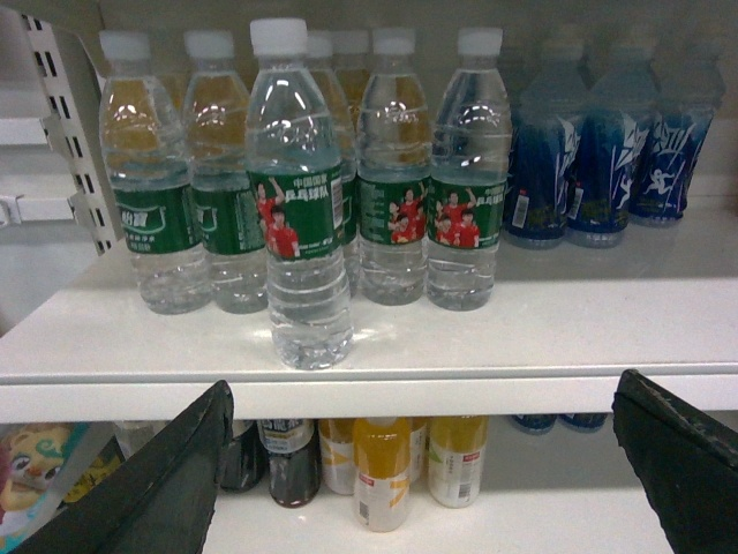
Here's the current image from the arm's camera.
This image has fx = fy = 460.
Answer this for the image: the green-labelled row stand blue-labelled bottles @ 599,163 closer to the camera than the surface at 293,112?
Nope
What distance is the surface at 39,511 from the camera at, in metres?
~0.482 metres
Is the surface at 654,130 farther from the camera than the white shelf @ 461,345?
Yep
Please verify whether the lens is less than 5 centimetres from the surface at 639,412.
Nope
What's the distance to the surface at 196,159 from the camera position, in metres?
~0.354 metres
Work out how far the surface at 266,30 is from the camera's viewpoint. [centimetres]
~24.9 centimetres
